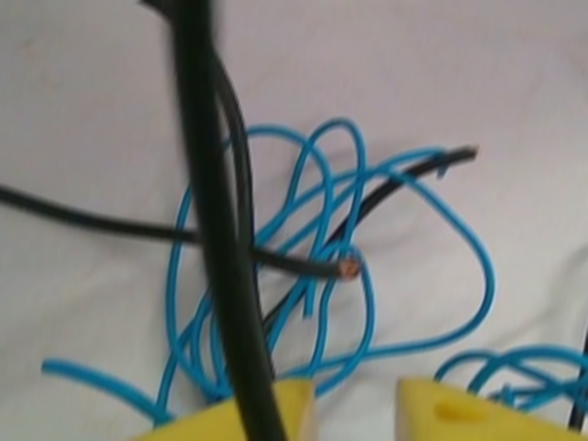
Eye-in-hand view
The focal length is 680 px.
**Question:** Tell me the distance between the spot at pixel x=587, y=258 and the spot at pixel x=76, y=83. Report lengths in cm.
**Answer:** about 14.2 centimetres

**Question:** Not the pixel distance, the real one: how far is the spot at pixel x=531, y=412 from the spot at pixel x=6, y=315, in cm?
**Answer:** about 12.0 centimetres

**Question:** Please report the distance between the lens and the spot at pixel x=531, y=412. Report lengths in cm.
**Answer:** about 16.4 centimetres

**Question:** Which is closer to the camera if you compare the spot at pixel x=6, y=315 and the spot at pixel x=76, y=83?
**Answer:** the spot at pixel x=6, y=315

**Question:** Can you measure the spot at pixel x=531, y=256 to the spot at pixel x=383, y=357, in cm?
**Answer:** about 5.3 centimetres

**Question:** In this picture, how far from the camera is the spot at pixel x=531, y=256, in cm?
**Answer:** about 18.1 centimetres

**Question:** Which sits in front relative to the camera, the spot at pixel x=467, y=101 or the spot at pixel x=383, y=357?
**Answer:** the spot at pixel x=383, y=357

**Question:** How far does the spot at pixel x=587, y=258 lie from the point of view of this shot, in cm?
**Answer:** about 18.6 centimetres

